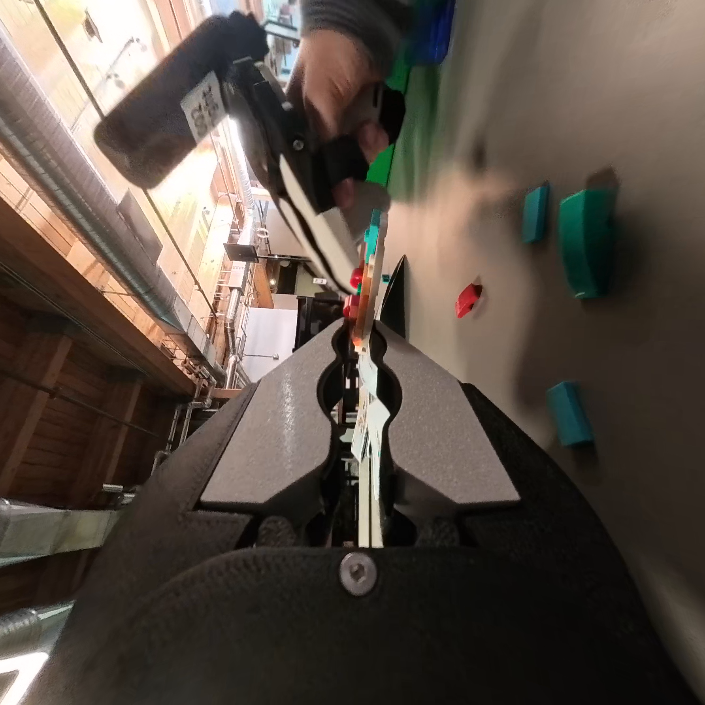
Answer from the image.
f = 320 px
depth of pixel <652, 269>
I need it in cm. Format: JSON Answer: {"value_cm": 6.4}
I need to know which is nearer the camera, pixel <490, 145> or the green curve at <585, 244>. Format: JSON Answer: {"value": "green curve at <585, 244>"}
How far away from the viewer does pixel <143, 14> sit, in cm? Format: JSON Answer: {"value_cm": 413.8}
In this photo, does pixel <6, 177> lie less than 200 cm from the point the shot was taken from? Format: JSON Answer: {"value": false}
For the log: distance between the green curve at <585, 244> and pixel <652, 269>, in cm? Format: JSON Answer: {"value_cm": 1.4}
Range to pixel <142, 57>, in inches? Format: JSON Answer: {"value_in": 166.2}
